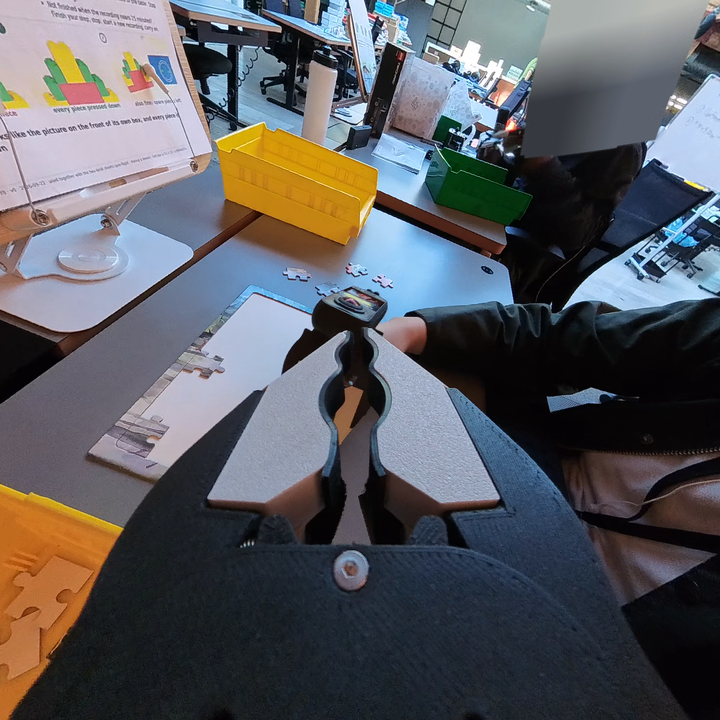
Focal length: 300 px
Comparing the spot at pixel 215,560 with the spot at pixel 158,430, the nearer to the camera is the spot at pixel 215,560.
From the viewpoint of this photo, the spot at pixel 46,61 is 24.8cm away.
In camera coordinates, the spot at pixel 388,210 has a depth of 87.7cm.
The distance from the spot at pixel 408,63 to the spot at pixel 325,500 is 170.1cm.
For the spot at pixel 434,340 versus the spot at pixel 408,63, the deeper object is the spot at pixel 408,63.
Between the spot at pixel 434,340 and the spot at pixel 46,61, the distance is 45.7cm.
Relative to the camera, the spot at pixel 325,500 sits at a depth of 7.5cm.
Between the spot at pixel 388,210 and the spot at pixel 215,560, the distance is 95.4cm.
